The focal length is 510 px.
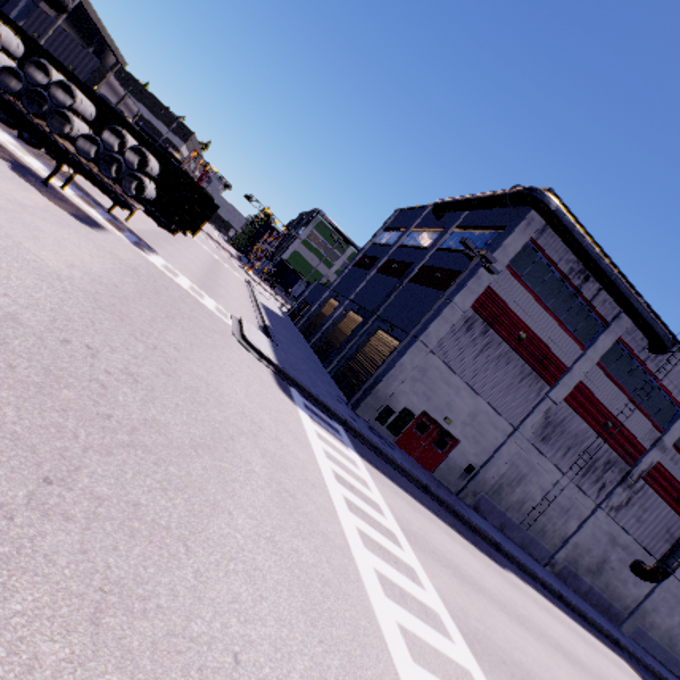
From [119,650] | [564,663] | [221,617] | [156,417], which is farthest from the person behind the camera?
[564,663]

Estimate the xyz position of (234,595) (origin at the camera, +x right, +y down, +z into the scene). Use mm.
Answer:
(-1154, 2801, 5550)

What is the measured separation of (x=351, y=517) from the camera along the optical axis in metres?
11.2

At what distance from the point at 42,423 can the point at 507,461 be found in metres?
26.9

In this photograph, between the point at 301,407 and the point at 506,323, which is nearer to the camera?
the point at 301,407

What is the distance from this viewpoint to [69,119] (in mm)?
17914

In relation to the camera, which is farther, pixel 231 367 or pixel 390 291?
pixel 390 291

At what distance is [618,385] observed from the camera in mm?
29022

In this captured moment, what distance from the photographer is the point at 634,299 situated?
26401 millimetres

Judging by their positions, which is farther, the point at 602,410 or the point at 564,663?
the point at 602,410

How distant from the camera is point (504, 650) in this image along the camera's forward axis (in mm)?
11166

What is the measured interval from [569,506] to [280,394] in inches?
867

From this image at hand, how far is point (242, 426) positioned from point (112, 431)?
4396 millimetres

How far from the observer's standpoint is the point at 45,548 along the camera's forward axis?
417 cm

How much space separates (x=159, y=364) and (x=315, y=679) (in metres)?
6.75

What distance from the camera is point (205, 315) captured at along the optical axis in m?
19.1

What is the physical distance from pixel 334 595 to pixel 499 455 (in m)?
22.8

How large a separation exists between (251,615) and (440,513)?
53.7ft

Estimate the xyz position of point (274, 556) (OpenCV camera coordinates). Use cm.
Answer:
(-90, 299, 697)

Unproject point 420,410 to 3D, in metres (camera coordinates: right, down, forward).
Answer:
(4.25, 3.75, 26.76)

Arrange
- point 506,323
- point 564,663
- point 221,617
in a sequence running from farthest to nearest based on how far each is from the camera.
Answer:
point 506,323
point 564,663
point 221,617

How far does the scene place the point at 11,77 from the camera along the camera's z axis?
1679cm

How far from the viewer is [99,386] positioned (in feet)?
24.4
